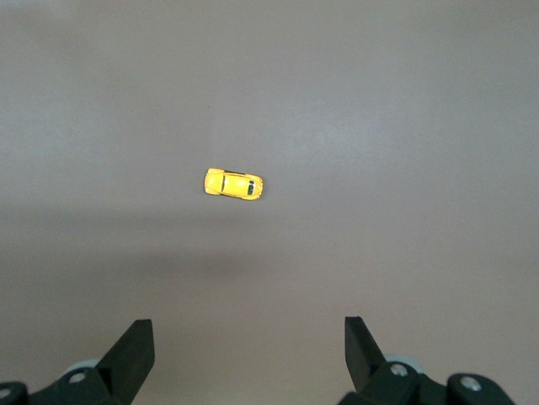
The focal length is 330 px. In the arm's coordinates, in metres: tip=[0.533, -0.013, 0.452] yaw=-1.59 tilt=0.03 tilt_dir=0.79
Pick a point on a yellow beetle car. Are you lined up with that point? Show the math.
Yellow beetle car: pixel (244, 186)
Spot straight below the gripper: (269, 212)
Gap right in the picture ≈ -0.042 m
Gap up in the picture ≈ 0.052 m
Picture right, in the arm's axes = (cos(yaw), sin(yaw)) = (cos(-1.59), sin(-1.59)) = (-0.019, -1.000)
Picture up, in the arm's axes = (-sin(yaw), cos(yaw)) = (1.000, -0.019)
Move = gap right × picture right + gap up × picture up = -0.042 × (-0.019, -1.000) + 0.052 × (1.000, -0.019) = (0.053, 0.041) m
Goal = tip + move = (0.533, -0.013) + (0.053, 0.041) = (0.586, 0.028) m
Length of the move = √(0.053² + 0.041²) = 0.067 m
Lined up (within 0.02 m)? 0.067 ≥ 0.02, so no
